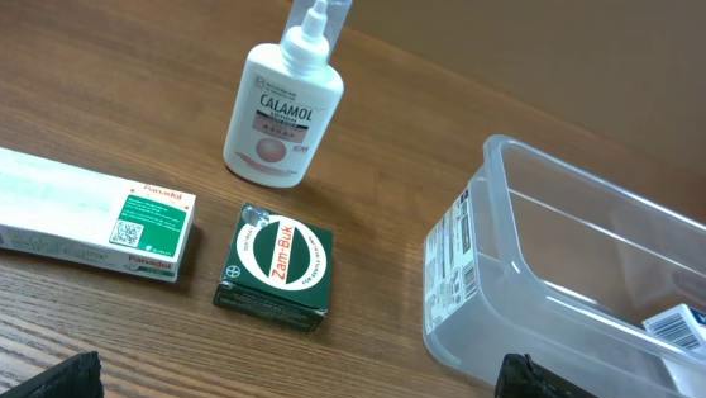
What's the distance to the Calamol bottle at x=291, y=86 from the camera position? Round it.
About 0.24 metres from the camera.

Let's figure out how wide the small green Zam-Buk box at x=277, y=270 is. Round it.
That'd be about 0.06 metres.

How much distance separates the camera from the small green Zam-Buk box at x=277, y=270? Round it.
About 0.23 metres.

Camera-to-container at x=561, y=259 range? Round it.
About 0.32 metres.

